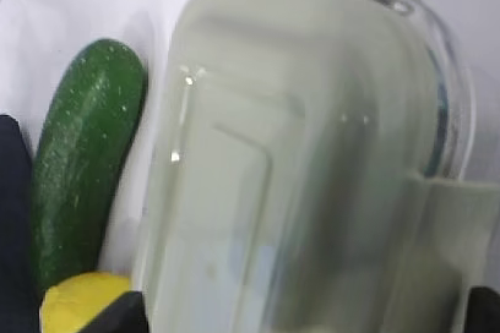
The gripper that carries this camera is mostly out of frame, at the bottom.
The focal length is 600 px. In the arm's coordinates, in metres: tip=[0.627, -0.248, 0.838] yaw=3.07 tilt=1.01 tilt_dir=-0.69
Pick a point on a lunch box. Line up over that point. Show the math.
Lunch box: pixel (305, 179)
Spot straight below the gripper: (301, 329)
Gap right in the picture ≈ 0.007 m
Gap up in the picture ≈ 0.030 m
Picture right, in the arm's axes = (cos(yaw), sin(yaw)) = (cos(3.07), sin(3.07)) = (-0.997, 0.072)
Picture up, in the arm's axes = (-sin(yaw), cos(yaw)) = (-0.072, -0.997)
Move = gap right × picture right + gap up × picture up = 0.007 × (-0.997, 0.072) + 0.030 × (-0.072, -0.997) = (-0.009, -0.029) m
Target = tip + move = (0.627, -0.248) + (-0.009, -0.029) = (0.618, -0.277) m
Length of the move = √((-0.009)² + (-0.029)²) = 0.030 m
Lined up before the move (within 0.02 m)? 0.030 ≥ 0.02, so no
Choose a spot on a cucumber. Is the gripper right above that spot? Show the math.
Cucumber: pixel (86, 160)
Spot straight below the gripper: (301, 329)
Gap right in the picture ≈ -0.213 m
Gap up in the picture ≈ 0.065 m
Picture right, in the arm's axes = (cos(yaw), sin(yaw)) = (cos(3.07), sin(3.07)) = (-0.997, 0.072)
Picture up, in the arm's axes = (-sin(yaw), cos(yaw)) = (-0.072, -0.997)
Move = gap right × picture right + gap up × picture up = -0.213 × (-0.997, 0.072) + 0.065 × (-0.072, -0.997) = (0.208, -0.080) m
Target = tip + move = (0.627, -0.248) + (0.208, -0.080) = (0.835, -0.328) m
Length of the move = √(0.208² + (-0.080)²) = 0.223 m
Lined up (within 0.02 m)? 0.223 ≥ 0.02, so no
